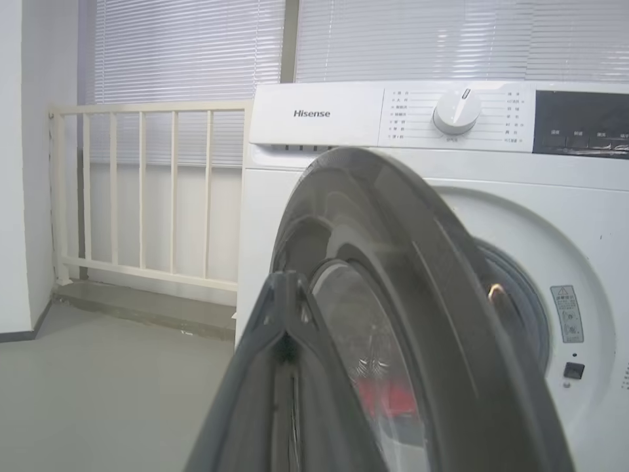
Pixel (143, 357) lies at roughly 109.7 centimetres from the camera.
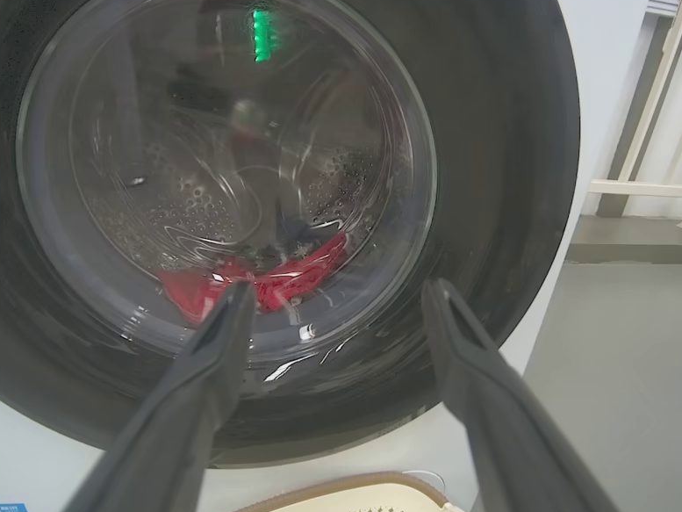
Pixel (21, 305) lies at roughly 31.4 centimetres from the camera.
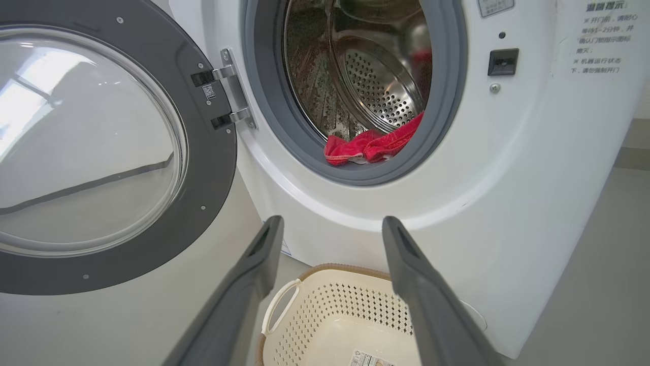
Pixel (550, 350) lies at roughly 42.3 centimetres from the camera.
